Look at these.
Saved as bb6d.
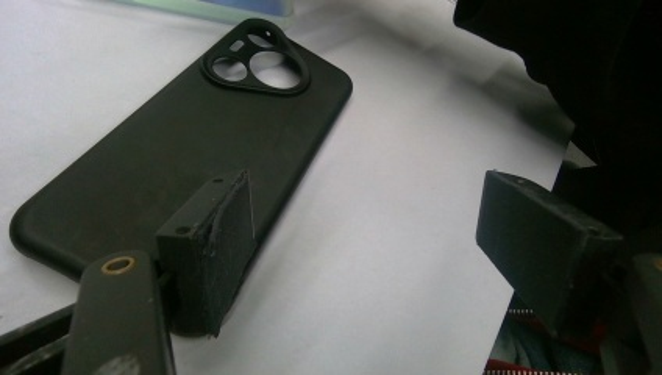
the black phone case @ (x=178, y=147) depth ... 5.7 inches
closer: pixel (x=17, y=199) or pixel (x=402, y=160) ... pixel (x=17, y=199)
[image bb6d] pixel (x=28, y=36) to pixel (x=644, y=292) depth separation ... 3.9 inches
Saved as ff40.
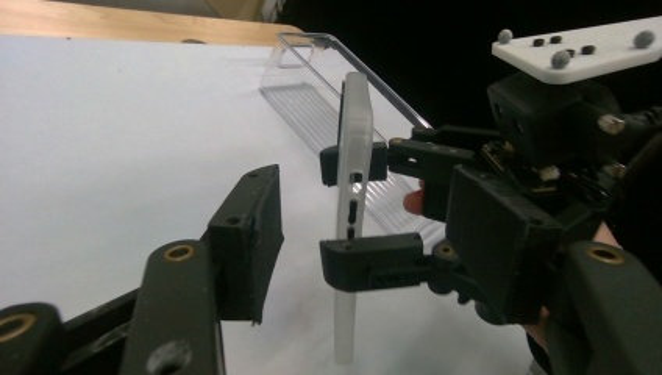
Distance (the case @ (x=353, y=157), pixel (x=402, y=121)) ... 16.5 inches
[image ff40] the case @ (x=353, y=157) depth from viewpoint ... 4.9 inches
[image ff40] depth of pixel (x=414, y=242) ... 5.2 inches
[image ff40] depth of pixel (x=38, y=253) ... 7.7 inches
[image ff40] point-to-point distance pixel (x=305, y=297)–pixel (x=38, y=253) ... 6.7 inches
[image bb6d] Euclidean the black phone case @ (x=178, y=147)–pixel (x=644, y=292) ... 6.0 inches
